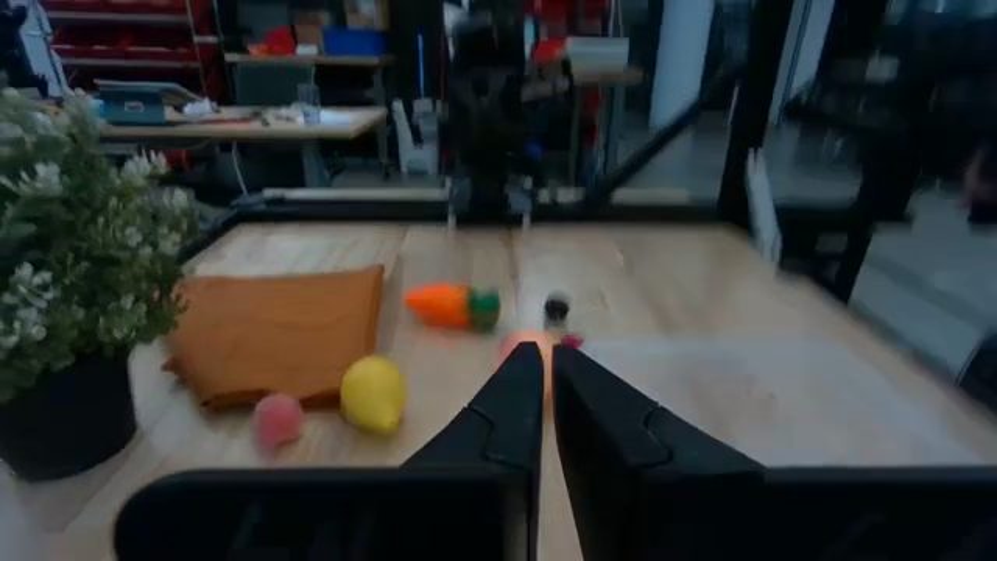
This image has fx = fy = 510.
Q: is the small pink ball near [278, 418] left or right of the potted plant in this picture?
A: Right.
Q: Which way does the small pink ball have to go in the picture to reach the potted plant? Up or down?
A: Up.
Q: What horizontal direction, left or right, takes the potted plant to the small yellow plastic lemon in this picture?
A: Right.
Q: Vertically in the image, from the potted plant to the small yellow plastic lemon: up or down?
A: Down.
